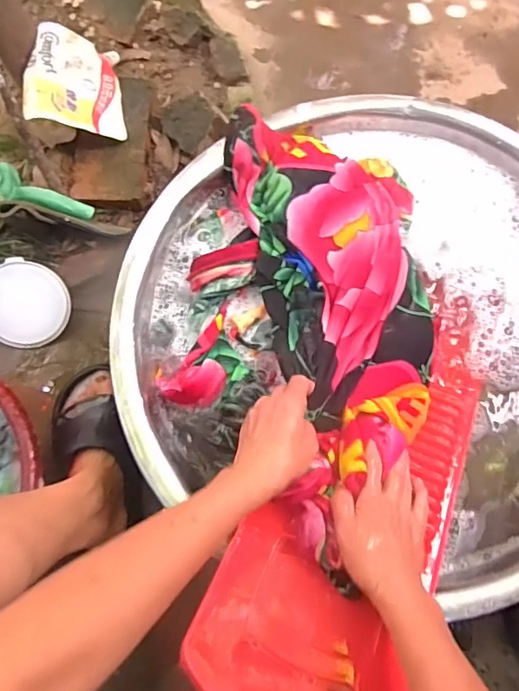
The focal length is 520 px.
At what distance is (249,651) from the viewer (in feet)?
1.600

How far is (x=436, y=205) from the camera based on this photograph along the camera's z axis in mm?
690

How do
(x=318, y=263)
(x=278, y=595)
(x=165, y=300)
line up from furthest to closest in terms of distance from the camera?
(x=165, y=300) → (x=318, y=263) → (x=278, y=595)

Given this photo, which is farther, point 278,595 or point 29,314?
point 29,314

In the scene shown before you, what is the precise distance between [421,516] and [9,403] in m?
0.497

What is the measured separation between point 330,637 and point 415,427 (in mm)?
225

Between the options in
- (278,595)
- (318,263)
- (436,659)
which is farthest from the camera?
(318,263)

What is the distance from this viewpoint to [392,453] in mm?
538

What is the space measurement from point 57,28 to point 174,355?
0.560m

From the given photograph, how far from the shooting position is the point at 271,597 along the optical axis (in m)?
0.513

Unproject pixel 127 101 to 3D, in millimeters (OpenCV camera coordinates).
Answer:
(-213, -398, 847)

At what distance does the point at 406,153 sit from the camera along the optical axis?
2.329 ft

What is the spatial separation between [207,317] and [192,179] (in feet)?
0.609

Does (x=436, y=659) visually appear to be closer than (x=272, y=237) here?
Yes

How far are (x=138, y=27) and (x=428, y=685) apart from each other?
100.5 centimetres

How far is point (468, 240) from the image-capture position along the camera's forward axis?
0.681 metres

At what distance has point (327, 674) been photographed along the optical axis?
0.476 meters

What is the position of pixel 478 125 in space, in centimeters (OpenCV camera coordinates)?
(30.2, -30.5, 67.5)

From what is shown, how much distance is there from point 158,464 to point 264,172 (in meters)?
0.382

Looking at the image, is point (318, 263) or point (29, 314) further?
point (29, 314)

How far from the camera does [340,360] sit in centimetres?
59.1

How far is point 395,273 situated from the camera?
2.081 ft

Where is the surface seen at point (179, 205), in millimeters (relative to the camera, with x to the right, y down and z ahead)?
(-104, -186, 692)
